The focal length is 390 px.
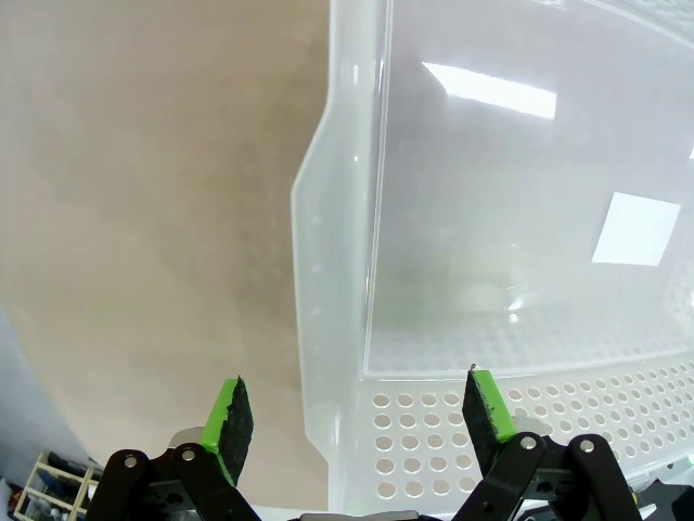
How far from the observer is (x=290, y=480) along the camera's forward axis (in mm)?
258

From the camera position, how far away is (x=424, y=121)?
13.0cm

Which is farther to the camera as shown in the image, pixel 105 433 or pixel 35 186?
pixel 105 433

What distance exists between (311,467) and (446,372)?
0.124 metres

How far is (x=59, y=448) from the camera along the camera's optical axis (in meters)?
1.968

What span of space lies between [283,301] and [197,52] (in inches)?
4.25

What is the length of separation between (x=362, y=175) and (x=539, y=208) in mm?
74

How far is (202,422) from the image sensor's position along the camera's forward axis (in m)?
0.222

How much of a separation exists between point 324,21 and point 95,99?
0.301ft

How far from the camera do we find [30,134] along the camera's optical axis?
0.125 meters

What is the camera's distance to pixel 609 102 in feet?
0.396

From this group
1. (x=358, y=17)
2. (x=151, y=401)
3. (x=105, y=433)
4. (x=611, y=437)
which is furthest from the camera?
(x=105, y=433)

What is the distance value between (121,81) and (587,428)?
26.5cm

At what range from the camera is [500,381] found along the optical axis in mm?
194

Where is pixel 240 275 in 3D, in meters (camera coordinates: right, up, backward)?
(-0.045, -0.004, -0.164)

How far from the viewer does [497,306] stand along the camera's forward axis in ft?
0.568

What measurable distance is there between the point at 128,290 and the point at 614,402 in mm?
267

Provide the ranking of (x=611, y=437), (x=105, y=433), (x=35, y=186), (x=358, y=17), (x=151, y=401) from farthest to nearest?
(x=105, y=433) > (x=151, y=401) > (x=611, y=437) > (x=35, y=186) > (x=358, y=17)

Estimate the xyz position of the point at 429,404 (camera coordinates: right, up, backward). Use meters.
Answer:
(0.042, -0.069, -0.185)

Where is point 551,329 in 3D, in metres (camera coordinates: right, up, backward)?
(0.106, -0.033, -0.181)

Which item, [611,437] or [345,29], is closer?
[345,29]

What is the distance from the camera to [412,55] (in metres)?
0.117
